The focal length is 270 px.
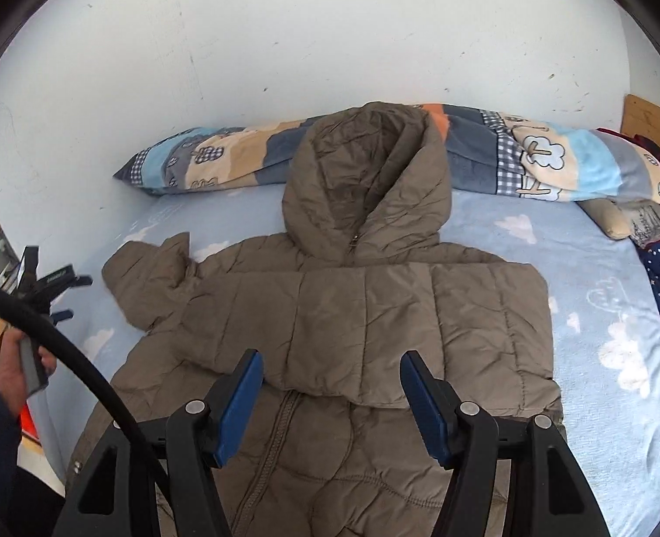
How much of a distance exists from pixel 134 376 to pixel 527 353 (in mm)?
427

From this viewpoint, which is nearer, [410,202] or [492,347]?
[492,347]

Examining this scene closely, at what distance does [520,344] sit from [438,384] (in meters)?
0.178

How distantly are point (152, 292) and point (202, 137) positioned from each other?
2.213 ft

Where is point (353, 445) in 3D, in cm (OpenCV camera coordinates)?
(1.8, 13.6, 17.5)

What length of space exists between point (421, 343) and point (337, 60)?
1.012m

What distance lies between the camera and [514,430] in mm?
59

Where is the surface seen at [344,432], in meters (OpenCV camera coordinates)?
(0.012, 0.129, 0.185)

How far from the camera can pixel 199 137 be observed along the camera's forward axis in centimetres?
76.8

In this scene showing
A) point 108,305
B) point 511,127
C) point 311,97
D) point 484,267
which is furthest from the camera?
point 311,97

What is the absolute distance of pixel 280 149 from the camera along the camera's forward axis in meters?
0.632

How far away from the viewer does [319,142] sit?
428 millimetres

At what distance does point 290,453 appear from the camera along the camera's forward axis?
0.577ft

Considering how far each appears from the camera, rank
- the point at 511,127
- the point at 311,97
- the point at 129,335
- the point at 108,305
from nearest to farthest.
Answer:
the point at 129,335 < the point at 108,305 < the point at 511,127 < the point at 311,97

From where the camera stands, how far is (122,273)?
18.08 inches

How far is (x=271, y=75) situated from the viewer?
881mm

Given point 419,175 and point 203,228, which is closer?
point 419,175

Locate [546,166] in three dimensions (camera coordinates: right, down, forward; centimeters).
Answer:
(44.0, -21.6, 38.8)

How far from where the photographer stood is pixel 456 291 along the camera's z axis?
0.821 feet

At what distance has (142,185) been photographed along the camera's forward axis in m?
0.751

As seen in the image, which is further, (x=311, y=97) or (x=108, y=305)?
(x=311, y=97)

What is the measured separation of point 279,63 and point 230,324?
3.478 feet

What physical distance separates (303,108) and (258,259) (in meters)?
0.849
